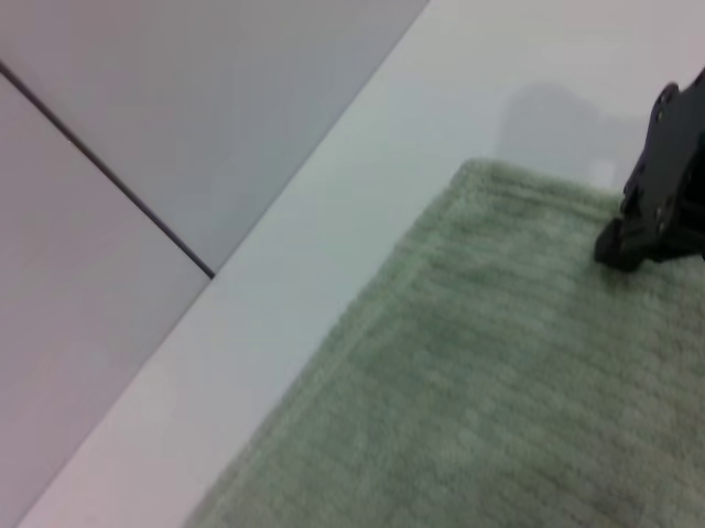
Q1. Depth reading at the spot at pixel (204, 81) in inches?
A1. 14.7in

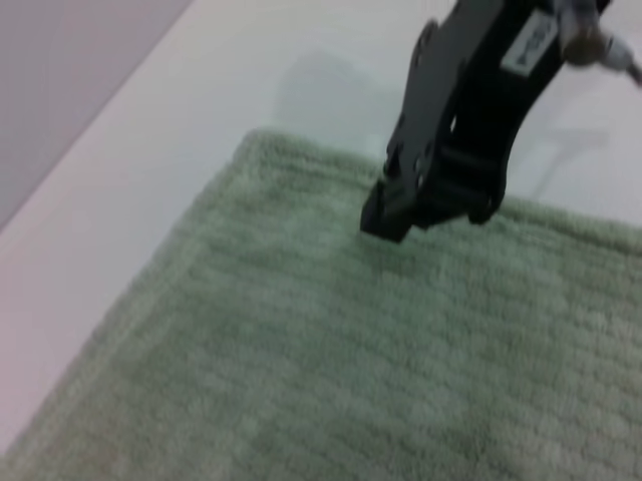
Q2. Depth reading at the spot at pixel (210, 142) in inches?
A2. 13.3in

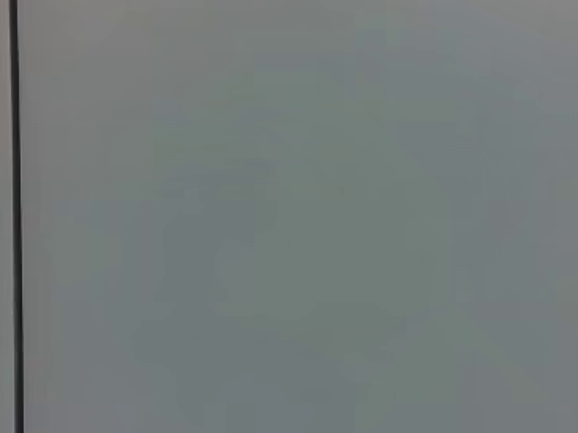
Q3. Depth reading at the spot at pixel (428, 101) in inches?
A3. 20.1in

